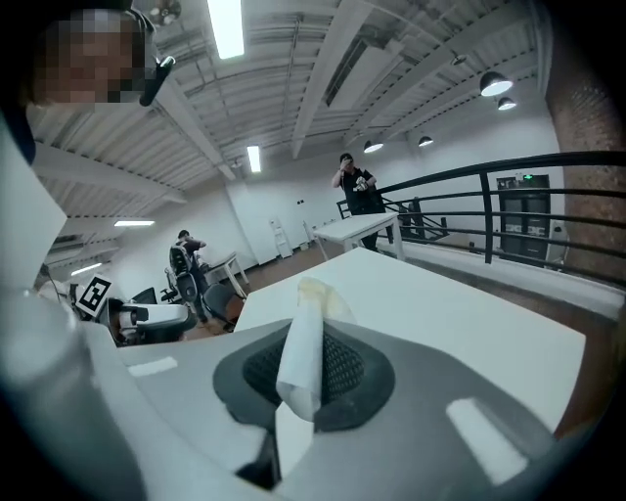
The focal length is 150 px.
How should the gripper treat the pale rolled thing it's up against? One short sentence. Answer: Grip it lightly so it doesn't get crushed or torn.
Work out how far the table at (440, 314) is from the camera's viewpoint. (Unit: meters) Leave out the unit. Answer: 0.20
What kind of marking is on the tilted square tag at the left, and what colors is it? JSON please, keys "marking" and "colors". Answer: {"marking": "blocky fiducial-style pattern", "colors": ["black", "white"]}
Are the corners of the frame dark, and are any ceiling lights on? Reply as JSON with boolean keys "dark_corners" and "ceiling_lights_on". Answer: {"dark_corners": true, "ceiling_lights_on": true}
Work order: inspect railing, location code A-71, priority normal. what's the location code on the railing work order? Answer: A-71
